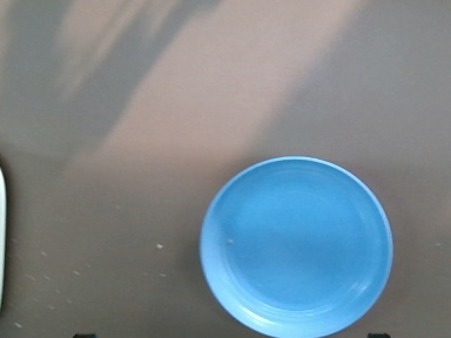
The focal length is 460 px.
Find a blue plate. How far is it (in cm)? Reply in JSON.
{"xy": [296, 234], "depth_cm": 49.2}
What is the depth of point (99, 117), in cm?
49.1
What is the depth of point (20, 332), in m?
0.535
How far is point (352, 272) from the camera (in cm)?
49.1
